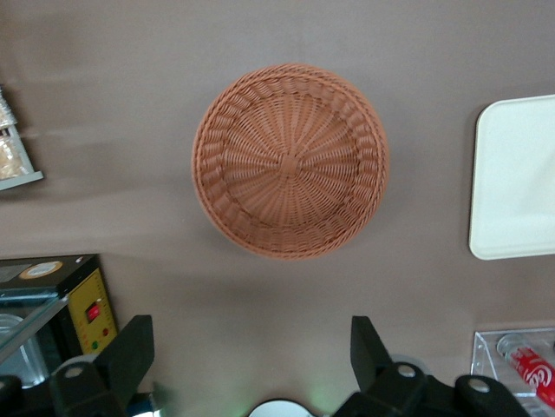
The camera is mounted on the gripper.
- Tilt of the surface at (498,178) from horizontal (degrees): 0
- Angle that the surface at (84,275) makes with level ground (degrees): 88
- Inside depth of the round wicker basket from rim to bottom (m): 0.048
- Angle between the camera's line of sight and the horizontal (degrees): 72
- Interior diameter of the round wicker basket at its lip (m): 0.273
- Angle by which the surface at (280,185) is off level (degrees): 0
